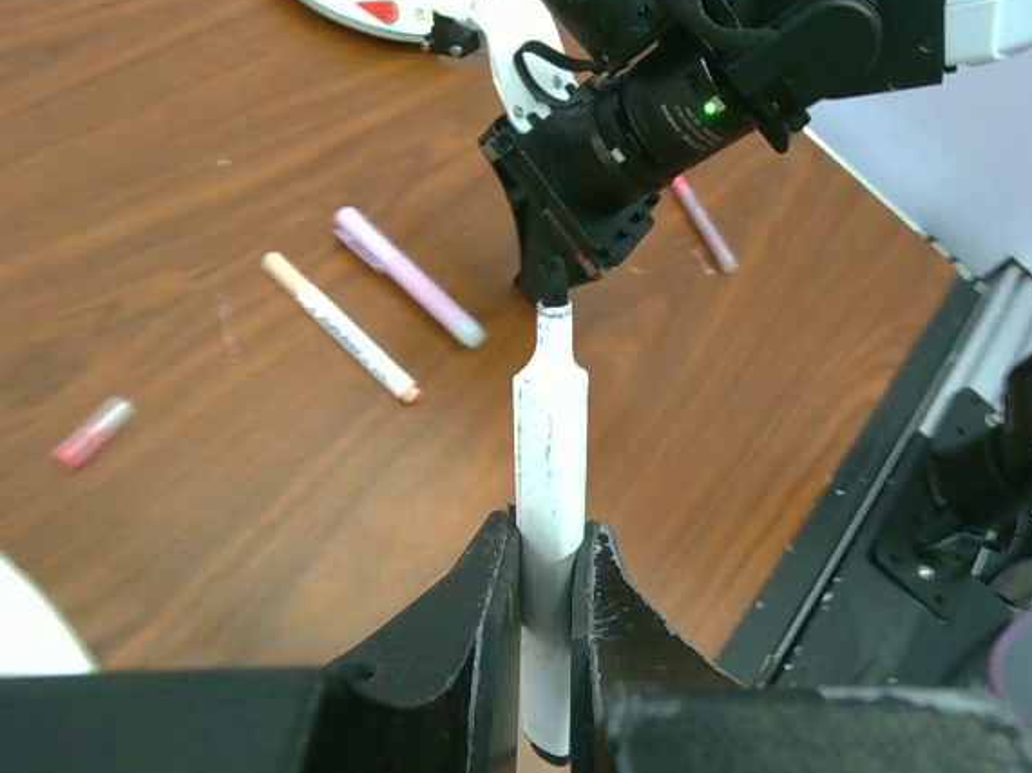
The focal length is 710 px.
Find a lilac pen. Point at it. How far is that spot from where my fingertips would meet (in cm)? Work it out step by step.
Where the fingertips would meet: at (551, 531), depth ≈ 14.8 cm
Lilac pen: at (355, 229), depth ≈ 43.2 cm
Forward = object depth - fingertip depth = 43.2 - 14.8 = 28.4 cm
Right of the fingertips ≈ -13.6 cm
Down from the fingertips ≈ -13.8 cm
Straight-line distance = sqrt(forward^2 + right^2 + down^2) = sqrt(28.4^2 + (-13.6)^2 + (-13.8)^2) = 34.4 cm
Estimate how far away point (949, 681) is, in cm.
45.7
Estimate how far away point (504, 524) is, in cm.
13.3
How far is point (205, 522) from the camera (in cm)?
35.3
